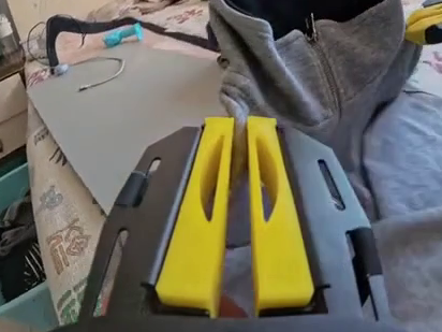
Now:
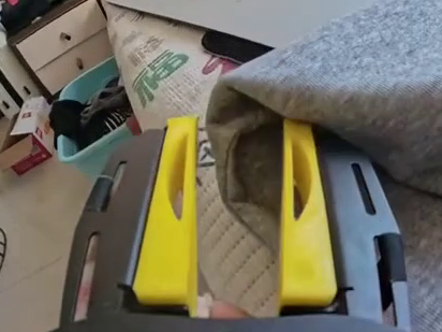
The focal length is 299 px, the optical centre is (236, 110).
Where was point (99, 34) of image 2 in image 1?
[22, 115]
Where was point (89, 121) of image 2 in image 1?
[8, 254]
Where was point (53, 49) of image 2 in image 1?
out of view
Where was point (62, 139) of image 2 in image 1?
out of view
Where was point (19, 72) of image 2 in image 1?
out of view
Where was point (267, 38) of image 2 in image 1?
hidden
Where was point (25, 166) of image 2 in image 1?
out of view
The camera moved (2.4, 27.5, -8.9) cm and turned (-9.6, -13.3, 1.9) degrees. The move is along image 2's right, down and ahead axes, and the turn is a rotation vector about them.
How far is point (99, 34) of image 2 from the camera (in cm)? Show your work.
In image 1: (22, 115)
Lens distortion: too large to triangulate
Depth ≈ 171.6 cm
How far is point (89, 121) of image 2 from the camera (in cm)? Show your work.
In image 1: (8, 254)
Lens distortion: too large to triangulate
Depth ≈ 95.9 cm
